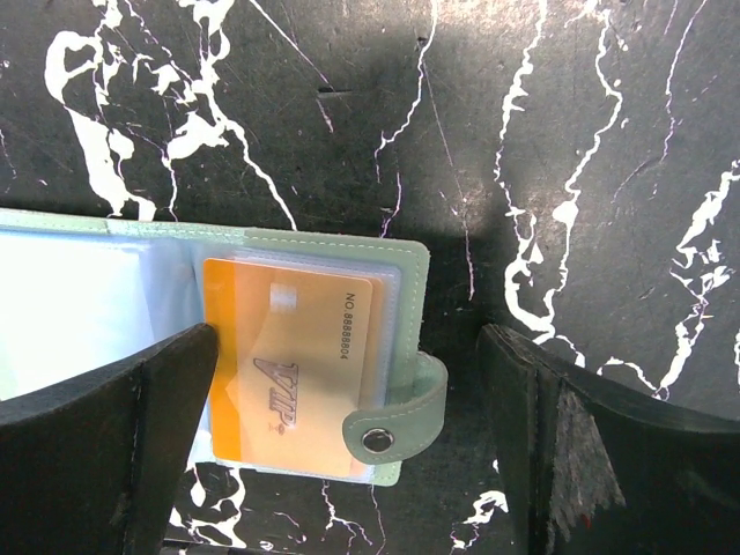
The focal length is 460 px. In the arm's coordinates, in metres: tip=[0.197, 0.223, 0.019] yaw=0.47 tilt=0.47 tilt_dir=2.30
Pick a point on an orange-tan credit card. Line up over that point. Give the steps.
Orange-tan credit card: pixel (294, 326)
Spot straight below the gripper: (346, 333)
Error right in the picture ≈ -0.017 m
Error up in the picture ≈ 0.003 m
Picture right, in the arm's axes = (cos(yaw), sin(yaw)) = (cos(0.47), sin(0.47)) = (0.892, 0.453)
Picture up, in the arm's axes = (-sin(yaw), cos(yaw)) = (-0.453, 0.892)
Move = error right × picture right + error up × picture up = -0.017 × (0.892, 0.453) + 0.003 × (-0.453, 0.892) = (-0.017, -0.005) m
New position = tip + move = (0.197, 0.223) + (-0.017, -0.005) = (0.180, 0.218) m
Length of the move = √((-0.017)² + (-0.005)²) = 0.018 m
Lined up to begin with (within 0.02 m)? 0.018 < 0.02, so yes
